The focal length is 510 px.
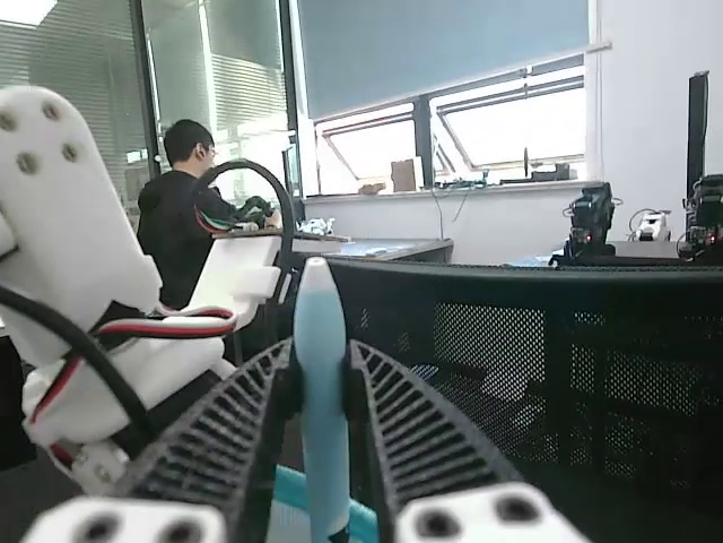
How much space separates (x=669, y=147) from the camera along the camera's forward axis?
2.01 metres

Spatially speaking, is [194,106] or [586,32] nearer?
[586,32]

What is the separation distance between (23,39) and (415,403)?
3.02 metres

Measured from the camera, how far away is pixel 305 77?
3237 mm

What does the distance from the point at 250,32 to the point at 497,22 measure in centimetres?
154.1

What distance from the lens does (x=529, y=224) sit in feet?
8.13

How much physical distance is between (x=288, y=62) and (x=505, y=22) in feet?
4.80

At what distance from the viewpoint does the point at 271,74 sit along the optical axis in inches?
127.97

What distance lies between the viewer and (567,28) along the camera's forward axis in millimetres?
2180

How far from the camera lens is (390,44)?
9.142 ft

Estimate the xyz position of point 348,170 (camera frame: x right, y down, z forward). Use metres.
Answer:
(-0.045, -0.599, 3.199)

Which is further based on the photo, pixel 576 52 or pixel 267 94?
pixel 267 94

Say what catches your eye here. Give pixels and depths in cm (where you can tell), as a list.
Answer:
- drawn blind (441, 46): 257.6 cm
- ceiling light (23, 10)
- long desk (384, 242)
- white wall (650, 102): 203.1 cm

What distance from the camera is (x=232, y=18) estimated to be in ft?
10.06

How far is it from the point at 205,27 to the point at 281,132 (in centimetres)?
74.1

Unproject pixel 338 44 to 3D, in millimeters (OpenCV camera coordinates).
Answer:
(-101, -1297, 3013)

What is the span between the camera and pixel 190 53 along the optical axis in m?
2.94
